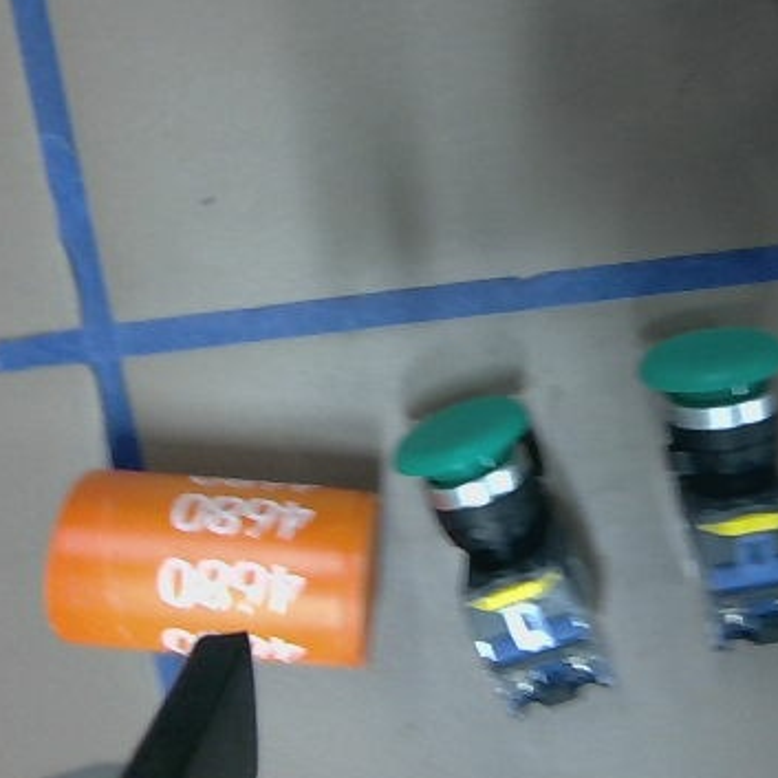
In a Ken Burns effect going from the orange cylinder at <166, 558> to the green-capped button at <468, 437>, does the view drift left or right?
Answer:
right
To drag a selection box from the center of the green-capped button at <468, 437> to the center of the orange cylinder at <166, 558> in top-origin pixel coordinates, would the y displacement be positive or negative?
Answer:
positive
Would sliding the orange cylinder at <166, 558> leftward in the image start closing the horizontal gap to the green-capped button at <468, 437>?
Answer:
no
